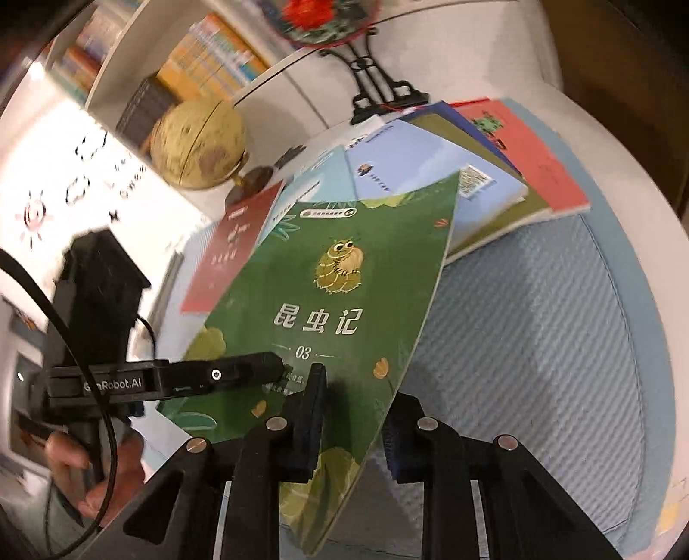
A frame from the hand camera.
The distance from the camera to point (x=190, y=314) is 14.4 in.
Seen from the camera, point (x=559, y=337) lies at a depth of 4.8 in.
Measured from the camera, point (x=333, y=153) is 12.4 in away.
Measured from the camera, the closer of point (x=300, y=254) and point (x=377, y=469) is point (x=377, y=469).
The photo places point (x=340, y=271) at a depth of 6.8 in.
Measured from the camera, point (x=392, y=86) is 13.5 in away.
